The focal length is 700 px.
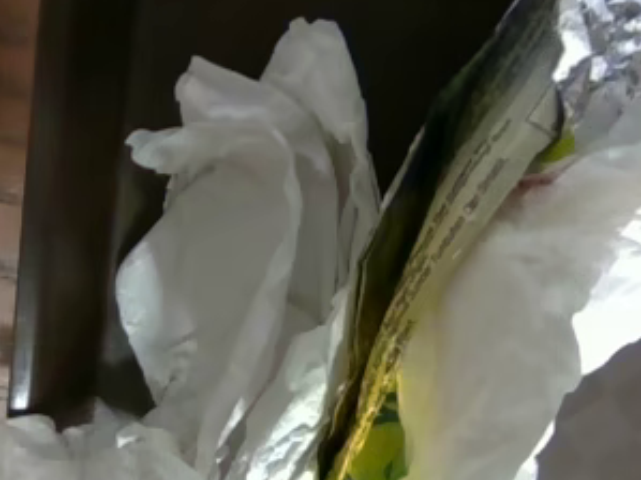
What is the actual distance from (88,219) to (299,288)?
0.05 m

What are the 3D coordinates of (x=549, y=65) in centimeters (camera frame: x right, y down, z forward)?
(2.8, -2.2, 9.6)

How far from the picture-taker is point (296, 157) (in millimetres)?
105

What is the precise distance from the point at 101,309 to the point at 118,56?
5.0 cm

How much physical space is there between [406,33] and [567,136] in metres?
0.04

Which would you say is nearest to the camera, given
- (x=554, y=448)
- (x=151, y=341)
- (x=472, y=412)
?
(x=472, y=412)

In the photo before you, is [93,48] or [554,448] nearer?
[93,48]

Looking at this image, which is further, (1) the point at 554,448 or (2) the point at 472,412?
(1) the point at 554,448

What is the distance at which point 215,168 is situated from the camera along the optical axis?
111 millimetres

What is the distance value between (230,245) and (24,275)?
44 millimetres

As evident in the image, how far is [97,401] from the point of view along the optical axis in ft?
0.46

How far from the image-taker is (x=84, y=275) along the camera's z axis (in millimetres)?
132

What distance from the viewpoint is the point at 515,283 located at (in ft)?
0.33

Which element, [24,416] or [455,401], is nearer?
[455,401]

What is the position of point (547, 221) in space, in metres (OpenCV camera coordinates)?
(0.031, -0.002, 0.105)

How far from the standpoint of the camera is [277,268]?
0.335 ft

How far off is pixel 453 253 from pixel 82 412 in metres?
0.08

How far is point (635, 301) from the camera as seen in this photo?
115mm

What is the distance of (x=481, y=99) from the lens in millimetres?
108

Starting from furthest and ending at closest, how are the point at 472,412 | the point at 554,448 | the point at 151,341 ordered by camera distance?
the point at 554,448, the point at 151,341, the point at 472,412

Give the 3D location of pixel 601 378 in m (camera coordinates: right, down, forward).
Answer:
(0.059, 0.030, 0.159)

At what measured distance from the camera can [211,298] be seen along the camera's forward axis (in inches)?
4.31

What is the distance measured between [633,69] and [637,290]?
0.04 meters
